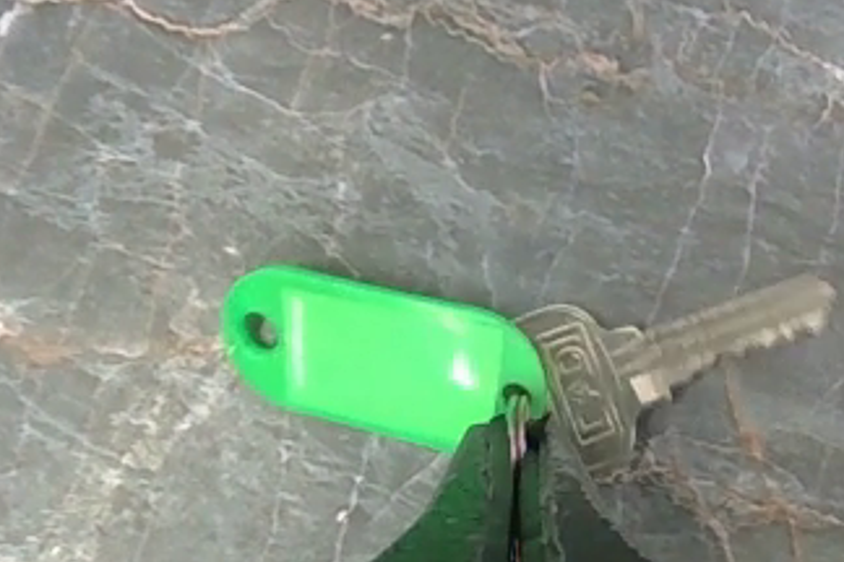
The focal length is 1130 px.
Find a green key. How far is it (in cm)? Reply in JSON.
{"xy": [394, 362], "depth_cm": 15.6}
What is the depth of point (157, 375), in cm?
16.6
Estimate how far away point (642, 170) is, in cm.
16.3
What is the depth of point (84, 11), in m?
0.167
